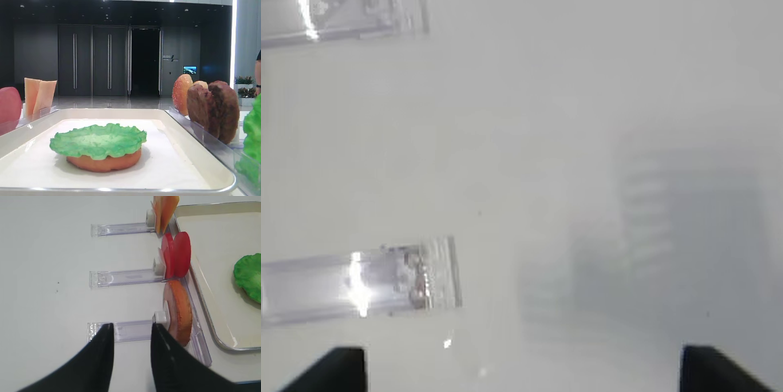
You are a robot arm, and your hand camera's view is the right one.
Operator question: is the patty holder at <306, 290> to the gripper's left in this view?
yes
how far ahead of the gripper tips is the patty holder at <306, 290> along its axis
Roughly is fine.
210 mm
